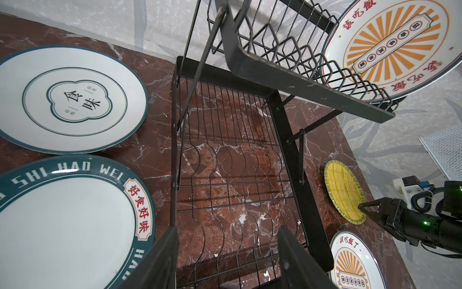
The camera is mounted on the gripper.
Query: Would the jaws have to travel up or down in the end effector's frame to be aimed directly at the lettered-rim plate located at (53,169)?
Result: down
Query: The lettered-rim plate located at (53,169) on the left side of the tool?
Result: yes
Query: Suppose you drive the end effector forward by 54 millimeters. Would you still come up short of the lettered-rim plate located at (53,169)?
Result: yes
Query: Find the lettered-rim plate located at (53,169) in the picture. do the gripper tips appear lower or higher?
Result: lower
